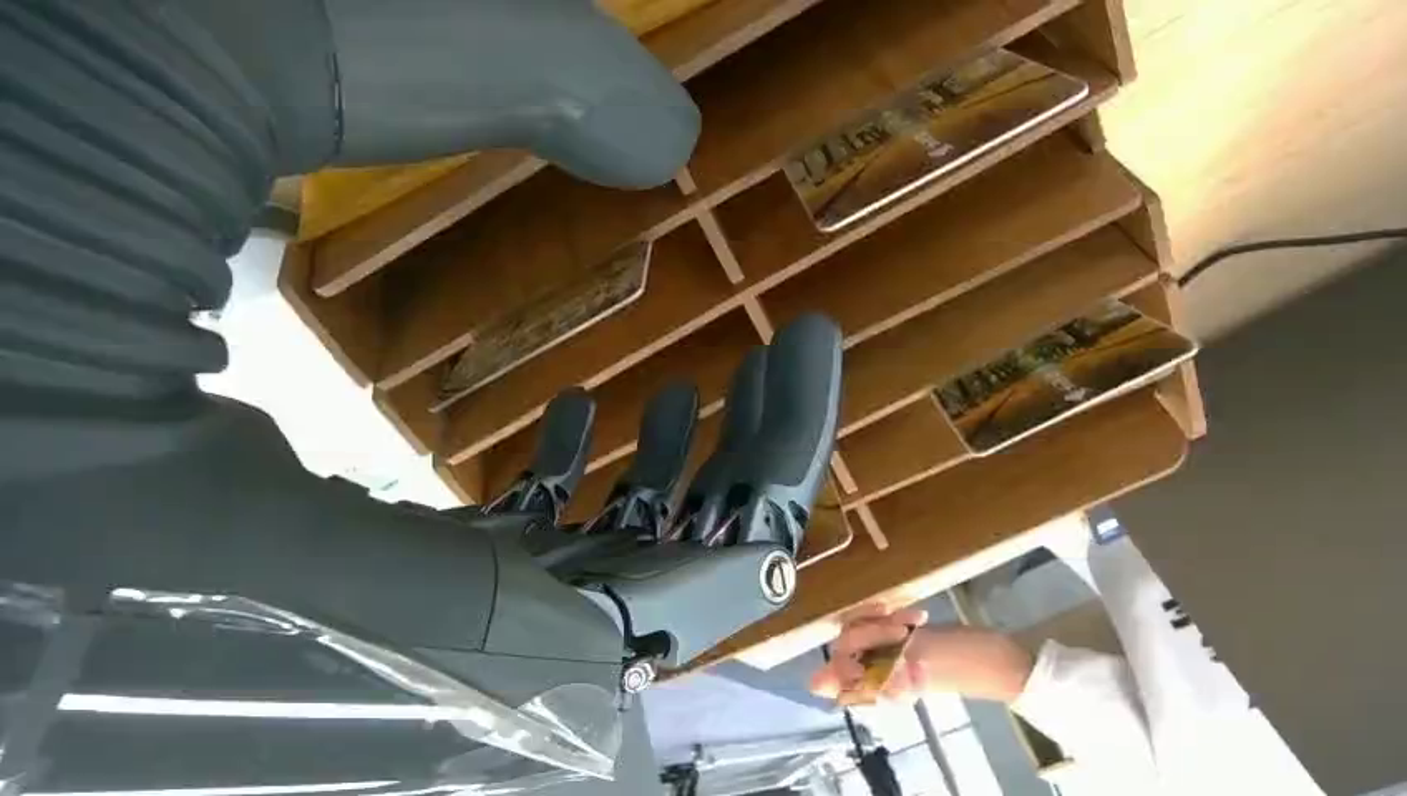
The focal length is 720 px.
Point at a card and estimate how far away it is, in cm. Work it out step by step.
Position in the image: (1115, 349)
Endpoints: (957, 429), (1164, 323)
Size in pixels = √((1164 − 957)² + (429 − 323)²) = 233 px
Actual size ≈ 5.5 cm
Depth = focal length × actual size ÷ size in pixels = 720 × 5.5 ÷ 233 = 17.0 cm
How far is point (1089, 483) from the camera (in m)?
0.216
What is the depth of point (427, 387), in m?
0.209
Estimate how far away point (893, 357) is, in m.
0.210
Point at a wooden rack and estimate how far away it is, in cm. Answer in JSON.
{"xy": [1027, 239], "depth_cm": 18.6}
